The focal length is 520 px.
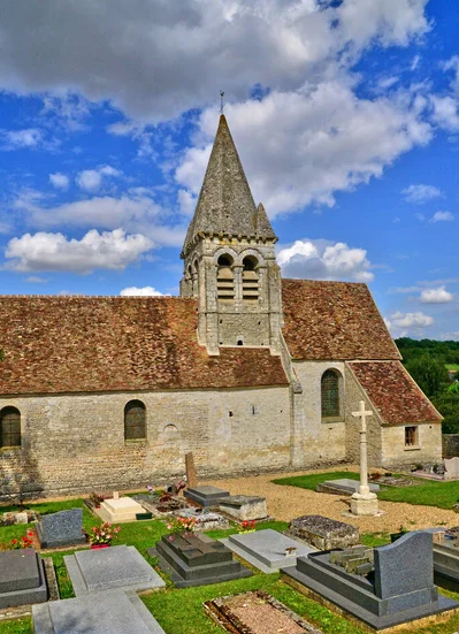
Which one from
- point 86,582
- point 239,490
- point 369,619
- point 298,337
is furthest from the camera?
point 298,337

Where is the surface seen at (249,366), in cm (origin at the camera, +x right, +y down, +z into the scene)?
(95, 242, 2555)

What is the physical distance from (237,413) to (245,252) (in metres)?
8.12

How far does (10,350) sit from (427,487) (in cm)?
1811

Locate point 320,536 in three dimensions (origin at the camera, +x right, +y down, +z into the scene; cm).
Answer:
(231, 559, 1326)

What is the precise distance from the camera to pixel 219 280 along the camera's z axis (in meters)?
26.7

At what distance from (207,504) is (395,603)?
1012 centimetres

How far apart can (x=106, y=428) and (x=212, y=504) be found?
250 inches

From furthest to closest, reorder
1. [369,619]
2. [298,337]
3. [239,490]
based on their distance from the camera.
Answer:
[298,337] → [239,490] → [369,619]

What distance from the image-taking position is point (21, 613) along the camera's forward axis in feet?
31.8

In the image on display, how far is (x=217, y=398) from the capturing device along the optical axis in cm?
2413

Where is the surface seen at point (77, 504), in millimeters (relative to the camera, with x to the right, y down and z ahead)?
(-5822, 7190, 19944)

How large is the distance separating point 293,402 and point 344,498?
659 centimetres

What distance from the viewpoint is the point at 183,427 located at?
2352 cm

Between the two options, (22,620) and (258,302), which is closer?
(22,620)

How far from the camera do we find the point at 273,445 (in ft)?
82.5

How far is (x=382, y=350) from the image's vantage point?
2883cm

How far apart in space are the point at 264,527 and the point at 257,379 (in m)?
9.77

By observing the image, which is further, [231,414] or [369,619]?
[231,414]

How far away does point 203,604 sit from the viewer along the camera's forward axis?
9.89 metres

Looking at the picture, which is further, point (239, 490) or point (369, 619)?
point (239, 490)

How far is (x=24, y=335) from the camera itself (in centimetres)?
2308

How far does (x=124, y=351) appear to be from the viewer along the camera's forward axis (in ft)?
78.7
